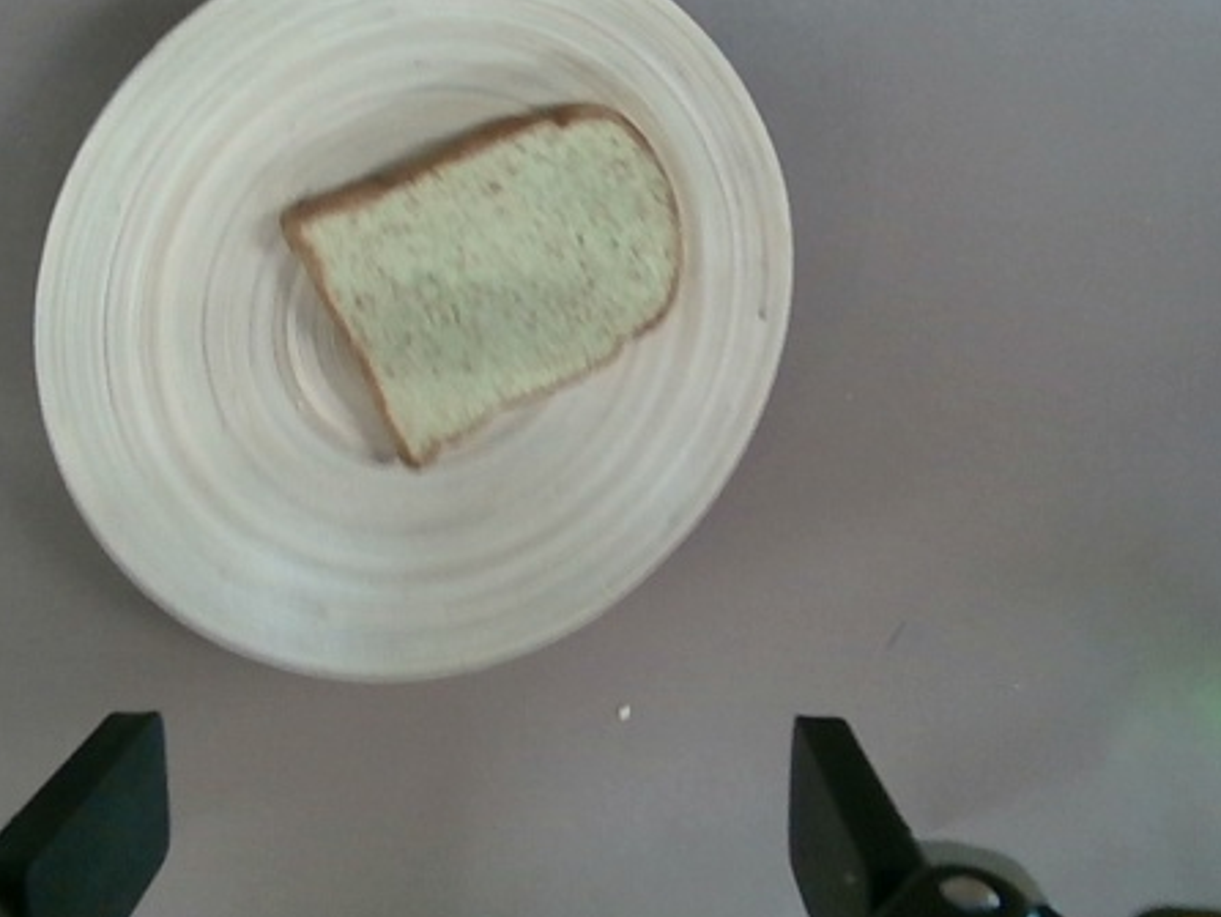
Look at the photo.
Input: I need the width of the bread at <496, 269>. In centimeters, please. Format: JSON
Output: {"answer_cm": 14.1}
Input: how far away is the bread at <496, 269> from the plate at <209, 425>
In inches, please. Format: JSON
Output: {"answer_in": 5.0}
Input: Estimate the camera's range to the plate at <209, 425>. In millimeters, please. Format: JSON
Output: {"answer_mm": 411}
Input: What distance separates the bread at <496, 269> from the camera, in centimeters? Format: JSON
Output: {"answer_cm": 42.0}
